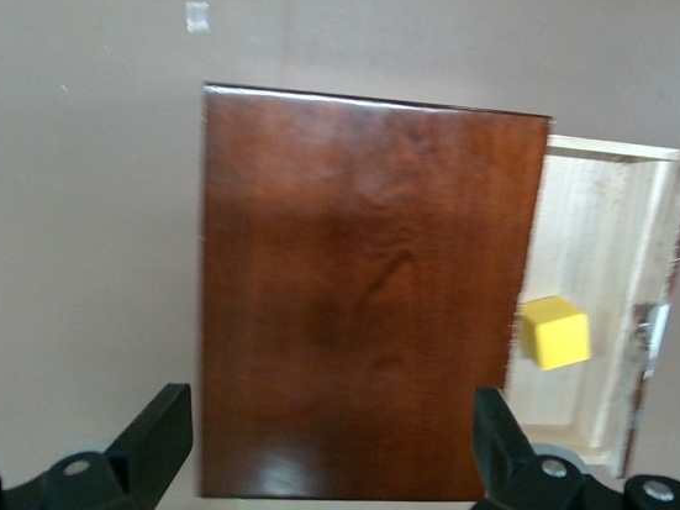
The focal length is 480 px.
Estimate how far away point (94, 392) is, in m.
0.595
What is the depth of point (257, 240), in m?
0.359
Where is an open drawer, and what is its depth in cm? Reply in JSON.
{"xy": [606, 289], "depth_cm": 48.6}
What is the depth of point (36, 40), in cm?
50.8
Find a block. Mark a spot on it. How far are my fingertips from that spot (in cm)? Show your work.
Where the fingertips would meet: pixel (332, 400), depth ≈ 16.4 cm
Block: pixel (555, 332), depth ≈ 44.3 cm
Forward = object depth − fingertip depth = 44.3 − 16.4 = 27.9 cm
Right of the fingertips ≈ 19.0 cm
Down from the fingertips ≈ 4.3 cm
Straight-line distance = √(forward² + right² + down²) = √(27.9² + 19.0² + 4.3²) = 34.0 cm
